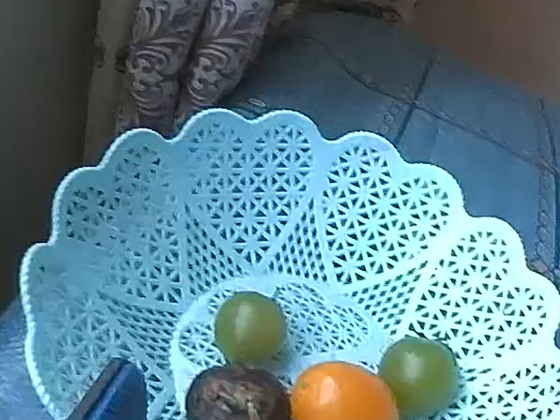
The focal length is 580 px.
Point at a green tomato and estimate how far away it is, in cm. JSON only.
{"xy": [249, 322], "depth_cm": 22.0}
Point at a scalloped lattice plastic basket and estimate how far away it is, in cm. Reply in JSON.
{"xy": [369, 249], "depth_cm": 29.1}
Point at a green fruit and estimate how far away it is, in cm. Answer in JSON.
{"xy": [421, 372], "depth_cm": 22.8}
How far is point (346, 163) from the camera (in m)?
0.290
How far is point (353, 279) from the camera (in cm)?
28.6
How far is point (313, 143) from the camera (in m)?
0.286
